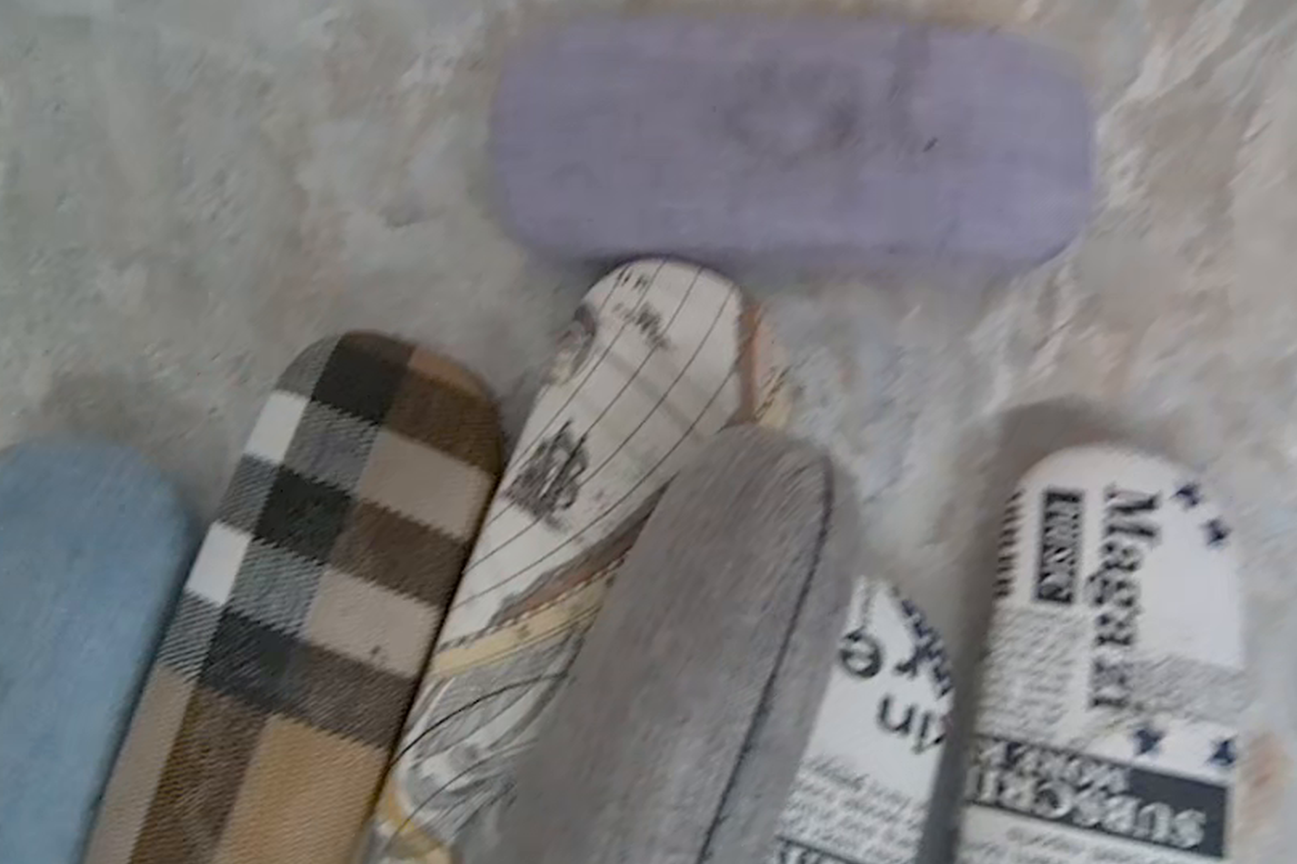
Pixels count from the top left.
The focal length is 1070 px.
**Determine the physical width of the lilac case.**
The width of the lilac case is 0.064 meters.

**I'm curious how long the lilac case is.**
Judging from the image, the lilac case is about 0.159 meters long.

